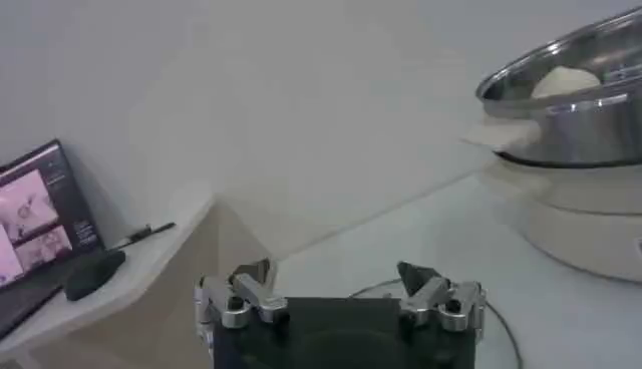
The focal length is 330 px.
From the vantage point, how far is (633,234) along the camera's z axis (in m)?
0.307

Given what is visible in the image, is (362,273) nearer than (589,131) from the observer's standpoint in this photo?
No

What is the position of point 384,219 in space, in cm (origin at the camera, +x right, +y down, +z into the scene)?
(14.2, 7.4, 71.3)

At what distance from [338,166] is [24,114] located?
638mm

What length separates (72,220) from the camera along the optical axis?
2.184ft

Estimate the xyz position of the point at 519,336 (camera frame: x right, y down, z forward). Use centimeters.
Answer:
(21.3, 16.1, 34.9)

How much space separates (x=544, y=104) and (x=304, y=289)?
0.476 metres

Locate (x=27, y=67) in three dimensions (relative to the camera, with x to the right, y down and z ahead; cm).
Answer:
(-55.6, -22.4, 62.8)

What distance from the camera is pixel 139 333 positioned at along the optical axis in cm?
80.8

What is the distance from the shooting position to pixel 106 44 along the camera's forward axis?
0.617m

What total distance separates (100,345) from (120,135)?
1.756 feet

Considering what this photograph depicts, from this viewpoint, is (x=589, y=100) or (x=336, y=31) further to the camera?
(x=336, y=31)

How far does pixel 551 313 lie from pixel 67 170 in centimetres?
83.3

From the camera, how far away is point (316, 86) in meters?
0.649

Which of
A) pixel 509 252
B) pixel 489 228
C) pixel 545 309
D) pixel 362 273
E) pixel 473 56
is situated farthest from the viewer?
pixel 473 56

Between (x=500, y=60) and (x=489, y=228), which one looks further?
(x=500, y=60)

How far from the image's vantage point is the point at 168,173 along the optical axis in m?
0.701

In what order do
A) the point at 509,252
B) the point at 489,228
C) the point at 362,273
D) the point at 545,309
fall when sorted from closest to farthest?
the point at 545,309, the point at 509,252, the point at 489,228, the point at 362,273

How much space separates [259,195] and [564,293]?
0.546 m

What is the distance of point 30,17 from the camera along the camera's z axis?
602 mm

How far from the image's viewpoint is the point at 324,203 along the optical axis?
0.730 meters

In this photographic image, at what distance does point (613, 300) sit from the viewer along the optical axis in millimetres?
337

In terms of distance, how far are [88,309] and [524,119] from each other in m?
0.536
